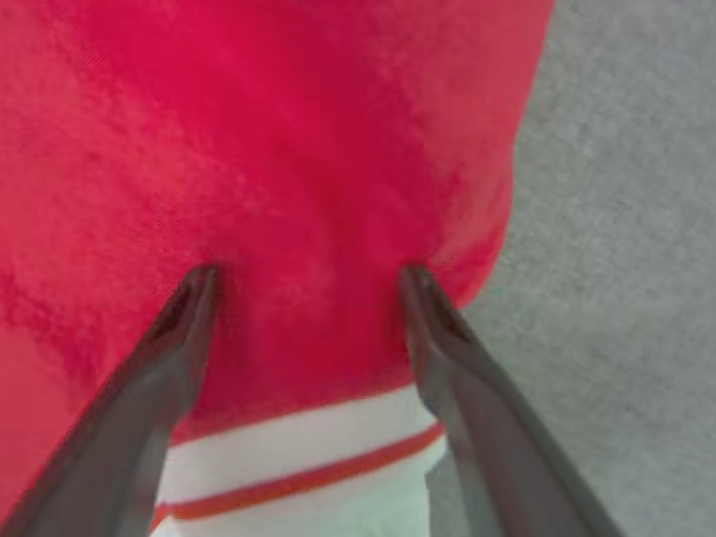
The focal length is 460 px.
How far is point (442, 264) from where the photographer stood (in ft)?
0.36

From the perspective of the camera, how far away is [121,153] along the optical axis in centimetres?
8.9

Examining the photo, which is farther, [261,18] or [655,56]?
[655,56]

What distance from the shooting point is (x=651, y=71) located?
0.371 feet

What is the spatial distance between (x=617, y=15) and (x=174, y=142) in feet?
0.34

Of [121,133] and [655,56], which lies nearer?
[121,133]

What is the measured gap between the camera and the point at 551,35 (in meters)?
0.10

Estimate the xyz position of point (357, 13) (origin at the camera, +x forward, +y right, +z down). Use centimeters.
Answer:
(8.8, 0.0, -5.0)

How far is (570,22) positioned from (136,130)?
0.10m

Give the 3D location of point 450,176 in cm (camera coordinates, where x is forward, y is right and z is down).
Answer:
(10.3, 2.0, -2.0)

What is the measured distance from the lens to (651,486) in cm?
15.2

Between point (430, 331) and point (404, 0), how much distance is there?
0.211 ft

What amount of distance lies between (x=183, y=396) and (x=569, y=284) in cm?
9.8

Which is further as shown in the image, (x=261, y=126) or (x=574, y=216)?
(x=574, y=216)

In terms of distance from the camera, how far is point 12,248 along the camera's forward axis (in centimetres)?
9.1

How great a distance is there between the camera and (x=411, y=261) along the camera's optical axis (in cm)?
10.6

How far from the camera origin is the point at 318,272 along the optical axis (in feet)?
0.33

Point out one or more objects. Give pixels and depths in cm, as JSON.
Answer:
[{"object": "red cloth", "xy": [80, 153], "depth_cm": 8.8}]
